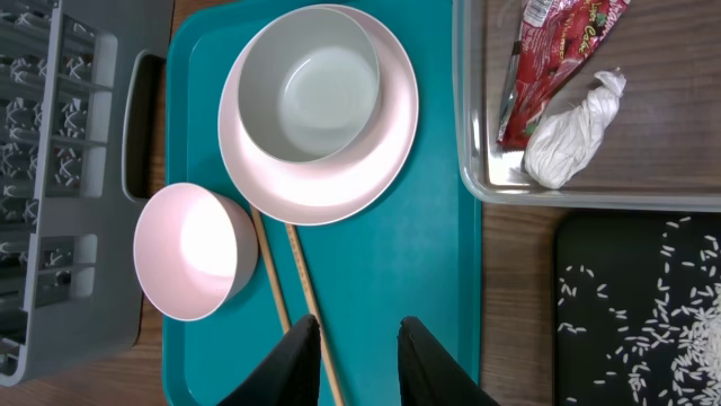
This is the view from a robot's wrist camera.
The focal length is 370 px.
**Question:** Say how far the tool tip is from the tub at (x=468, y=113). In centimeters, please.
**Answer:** About 14.1 centimeters.

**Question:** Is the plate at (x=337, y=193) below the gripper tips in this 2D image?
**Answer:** No.

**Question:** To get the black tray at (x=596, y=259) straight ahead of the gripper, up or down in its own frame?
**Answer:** Move the gripper down.

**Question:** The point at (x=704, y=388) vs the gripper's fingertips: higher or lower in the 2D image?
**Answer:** The point at (x=704, y=388) is lower in the 2D image.

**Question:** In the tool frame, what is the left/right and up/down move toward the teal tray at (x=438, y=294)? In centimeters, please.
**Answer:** It's 6.3 centimeters right and 11.6 centimeters down.

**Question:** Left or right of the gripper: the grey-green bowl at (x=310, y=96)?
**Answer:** Should be left.

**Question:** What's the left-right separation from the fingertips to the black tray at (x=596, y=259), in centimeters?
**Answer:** My estimate is 16.6 centimeters right.

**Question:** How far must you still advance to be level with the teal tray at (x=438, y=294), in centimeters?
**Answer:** 16.1 centimeters ahead.

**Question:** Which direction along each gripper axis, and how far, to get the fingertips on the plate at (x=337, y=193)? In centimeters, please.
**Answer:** It's 1.8 centimeters left, 5.3 centimeters down and 21.6 centimeters forward.

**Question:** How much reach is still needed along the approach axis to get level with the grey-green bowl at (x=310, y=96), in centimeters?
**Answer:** Around 26.0 centimeters forward.

